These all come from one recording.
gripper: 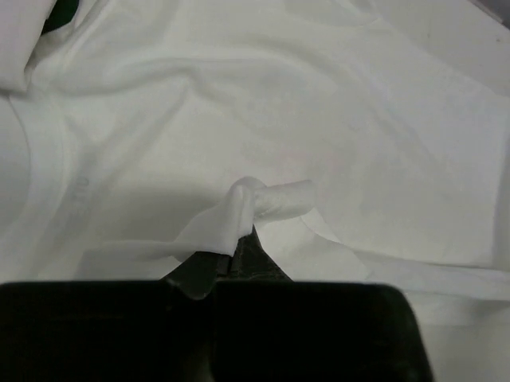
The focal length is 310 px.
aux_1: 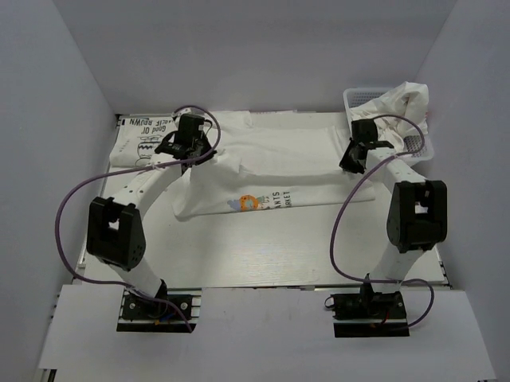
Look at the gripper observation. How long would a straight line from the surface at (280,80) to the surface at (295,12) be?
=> ~7.1 cm
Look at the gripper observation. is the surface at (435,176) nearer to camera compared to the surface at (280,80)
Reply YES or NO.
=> NO
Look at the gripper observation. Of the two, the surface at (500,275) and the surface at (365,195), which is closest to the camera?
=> the surface at (365,195)
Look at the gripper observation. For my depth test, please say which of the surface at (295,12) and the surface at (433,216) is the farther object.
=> the surface at (433,216)
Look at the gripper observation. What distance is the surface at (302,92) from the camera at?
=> ~32.4 cm
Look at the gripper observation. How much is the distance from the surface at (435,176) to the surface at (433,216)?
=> ~5.3 cm
